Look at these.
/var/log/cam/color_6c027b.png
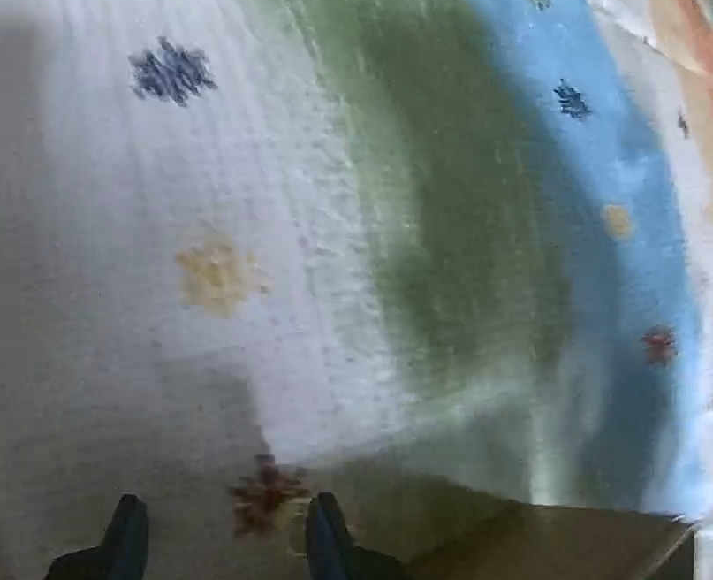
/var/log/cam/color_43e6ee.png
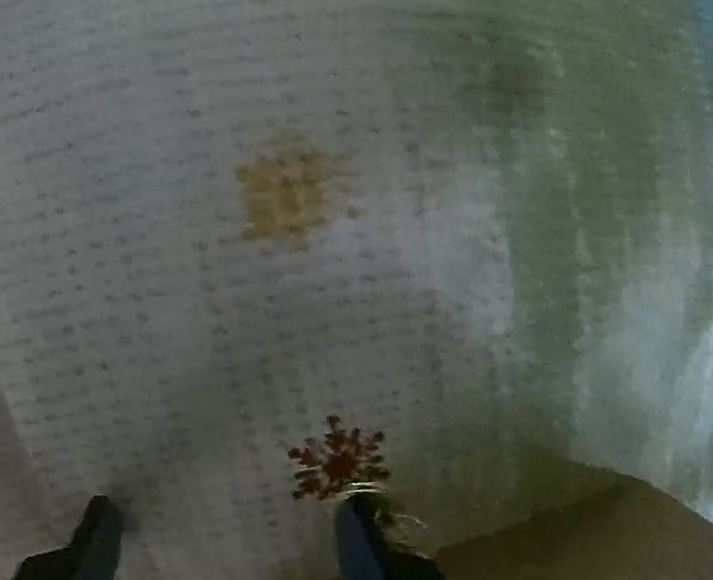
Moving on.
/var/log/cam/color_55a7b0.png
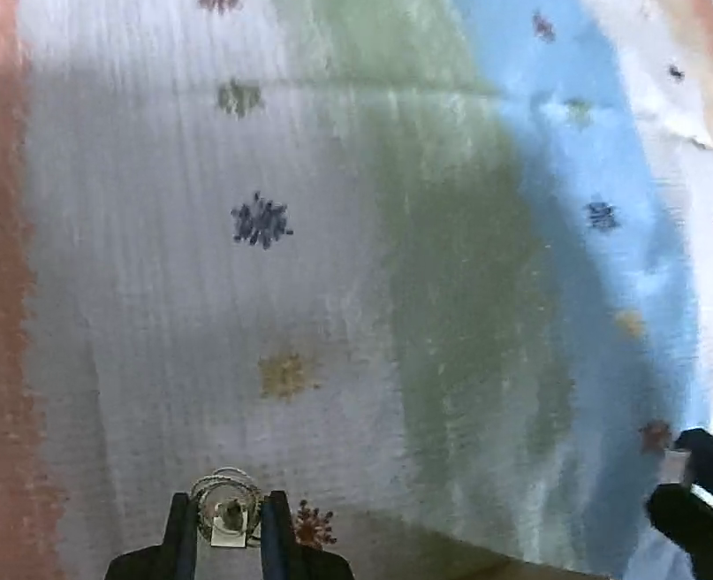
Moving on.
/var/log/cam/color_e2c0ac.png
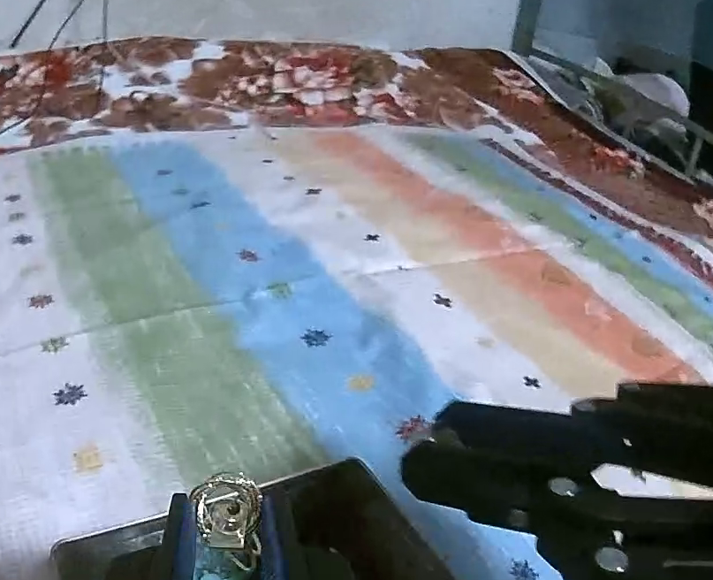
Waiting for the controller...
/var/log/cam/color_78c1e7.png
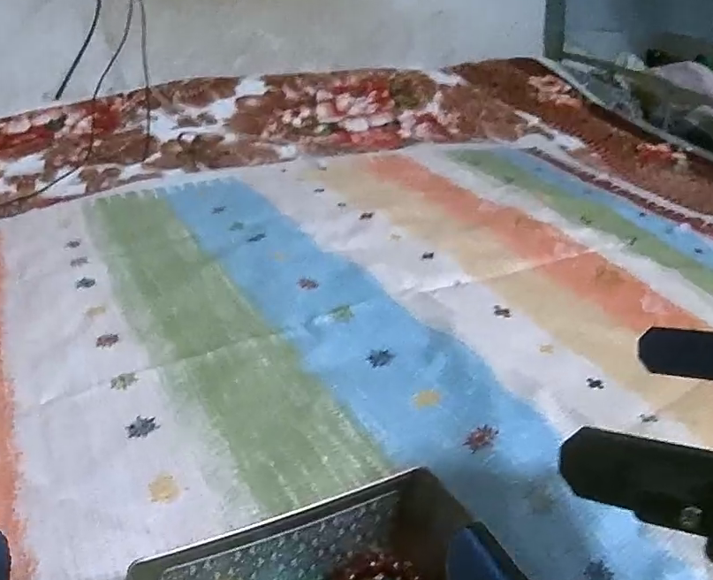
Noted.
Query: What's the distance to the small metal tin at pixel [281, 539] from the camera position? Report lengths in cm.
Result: 20.7 cm
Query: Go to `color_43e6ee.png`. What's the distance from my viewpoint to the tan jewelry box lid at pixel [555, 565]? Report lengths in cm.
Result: 11.6 cm
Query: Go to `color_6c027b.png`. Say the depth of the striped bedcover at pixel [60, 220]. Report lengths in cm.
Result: 11.4 cm
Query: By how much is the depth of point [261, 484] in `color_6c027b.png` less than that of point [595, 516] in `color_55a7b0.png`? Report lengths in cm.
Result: 10.6 cm
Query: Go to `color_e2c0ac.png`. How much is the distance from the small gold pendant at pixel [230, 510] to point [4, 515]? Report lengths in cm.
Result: 20.2 cm
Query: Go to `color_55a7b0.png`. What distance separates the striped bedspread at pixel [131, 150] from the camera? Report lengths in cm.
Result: 19.5 cm
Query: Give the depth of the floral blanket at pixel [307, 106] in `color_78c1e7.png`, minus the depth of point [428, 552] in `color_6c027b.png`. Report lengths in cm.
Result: 89.9 cm
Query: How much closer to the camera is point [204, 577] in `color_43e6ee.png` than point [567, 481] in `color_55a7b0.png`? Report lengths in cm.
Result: 12.7 cm
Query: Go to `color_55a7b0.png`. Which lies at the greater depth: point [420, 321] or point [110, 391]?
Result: point [420, 321]
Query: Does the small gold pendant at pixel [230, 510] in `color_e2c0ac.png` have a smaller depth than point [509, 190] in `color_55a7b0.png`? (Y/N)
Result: Y
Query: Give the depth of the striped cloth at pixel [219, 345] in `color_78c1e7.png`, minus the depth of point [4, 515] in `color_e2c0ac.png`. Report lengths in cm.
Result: 19.9 cm
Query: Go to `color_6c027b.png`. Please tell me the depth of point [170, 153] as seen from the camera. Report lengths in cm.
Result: 13.2 cm
